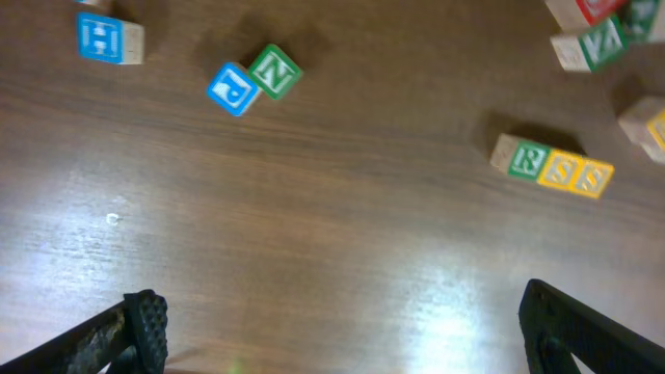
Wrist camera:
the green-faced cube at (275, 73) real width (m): 0.03
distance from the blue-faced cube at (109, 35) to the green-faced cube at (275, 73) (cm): 12
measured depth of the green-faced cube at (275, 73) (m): 0.25
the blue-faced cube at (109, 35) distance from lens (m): 0.24
